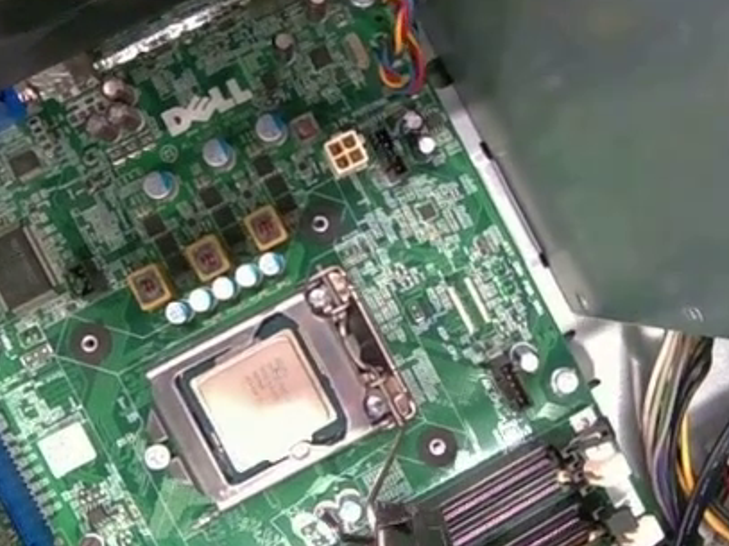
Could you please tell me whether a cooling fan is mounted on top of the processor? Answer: No, the top of the processor is uncovered.
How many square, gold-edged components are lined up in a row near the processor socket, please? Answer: Three of them.
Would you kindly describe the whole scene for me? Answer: This is a view inside an opened computer, with a green circuit board filling much of the picture. A metal-framed socket holds a shiny square chip, surrounded by small electronic components and memory slots. A grey metal panel covers the upper right, and bundles of coloured wires run along the right side.
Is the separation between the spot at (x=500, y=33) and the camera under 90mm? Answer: No
